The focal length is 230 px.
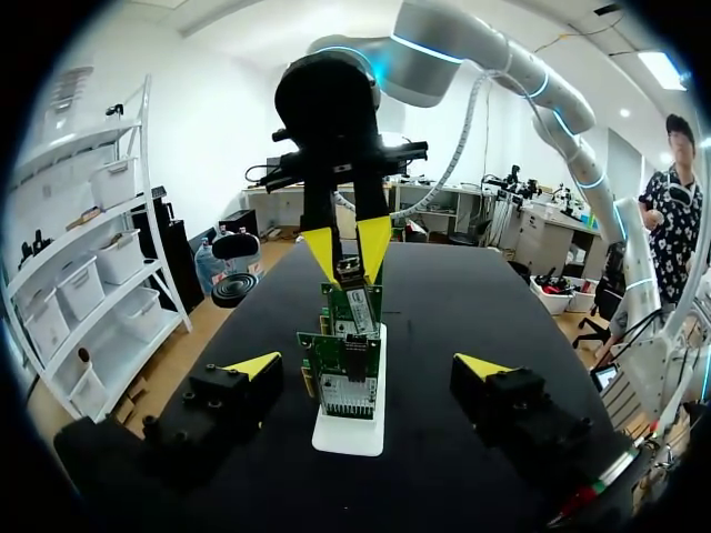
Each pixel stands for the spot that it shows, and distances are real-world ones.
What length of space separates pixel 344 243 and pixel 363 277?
2.027 feet

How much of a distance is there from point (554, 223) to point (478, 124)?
1.736 metres

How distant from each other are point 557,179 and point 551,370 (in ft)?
11.029

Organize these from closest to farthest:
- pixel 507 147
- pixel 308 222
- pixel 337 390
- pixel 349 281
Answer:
pixel 349 281, pixel 308 222, pixel 337 390, pixel 507 147

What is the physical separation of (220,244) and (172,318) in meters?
0.657

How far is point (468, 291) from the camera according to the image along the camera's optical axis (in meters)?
0.499

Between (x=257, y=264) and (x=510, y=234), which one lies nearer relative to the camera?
(x=257, y=264)

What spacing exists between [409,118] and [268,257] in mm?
2391

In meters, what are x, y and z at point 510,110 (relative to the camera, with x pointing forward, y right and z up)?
(2.106, 1.918, 2.147)

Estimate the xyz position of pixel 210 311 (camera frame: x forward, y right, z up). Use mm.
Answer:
(1540, -1235, -316)

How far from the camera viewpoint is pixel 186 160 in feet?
4.995

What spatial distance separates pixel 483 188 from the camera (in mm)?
2397

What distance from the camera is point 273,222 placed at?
10.719ft

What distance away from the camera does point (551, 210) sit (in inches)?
57.39

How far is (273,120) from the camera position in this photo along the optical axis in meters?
2.664

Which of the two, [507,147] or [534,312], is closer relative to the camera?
[534,312]

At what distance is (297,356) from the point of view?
33.2 cm

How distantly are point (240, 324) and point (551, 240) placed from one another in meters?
2.149

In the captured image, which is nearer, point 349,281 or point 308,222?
point 349,281

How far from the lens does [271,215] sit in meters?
3.205

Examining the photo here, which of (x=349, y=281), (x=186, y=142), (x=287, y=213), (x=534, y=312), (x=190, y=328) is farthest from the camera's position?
(x=287, y=213)

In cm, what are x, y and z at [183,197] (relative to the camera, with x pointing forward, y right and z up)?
(161.7, -171.2, 70.1)

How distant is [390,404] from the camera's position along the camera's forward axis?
0.863ft
